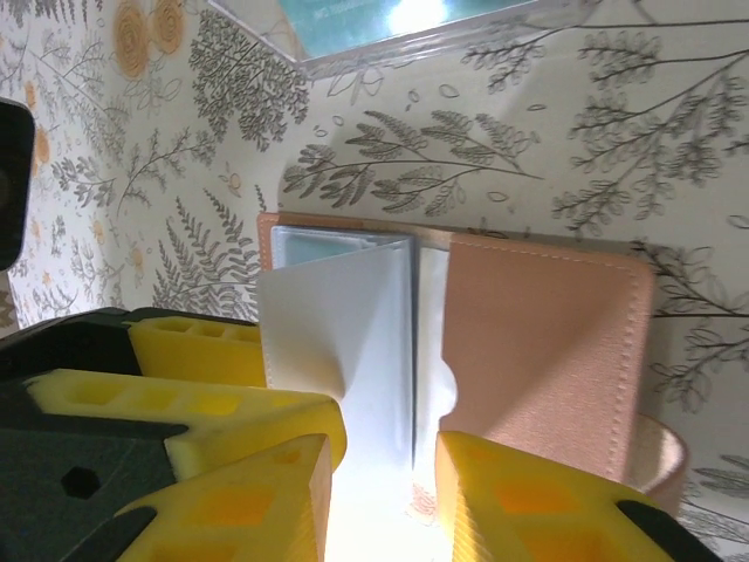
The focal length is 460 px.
<question>Sideways move to line up with the card holder near 543,353, please. In mm, please. No need to be exact. Answer in JSON. Positive means right.</question>
<answer>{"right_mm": 43}</answer>
<question>Compute the distance along the gripper's forward axis from the finger tips to the card holder near 543,353. In mm, please. No need to be exact. Answer in JSON.</question>
<answer>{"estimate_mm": 32}</answer>
<question>How far should the hand move laterally to line up with the white page near 339,329? In mm, please. No need to be exact. Answer in JSON. Positive means right.</question>
<answer>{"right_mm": -11}</answer>
<question>Tell me whether the card holder near 543,353 is above or below the gripper axis in the wrist view, and how far. In mm, please. No need to be exact. Answer in JSON. Use signs: + is up.</question>
<answer>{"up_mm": 3}</answer>
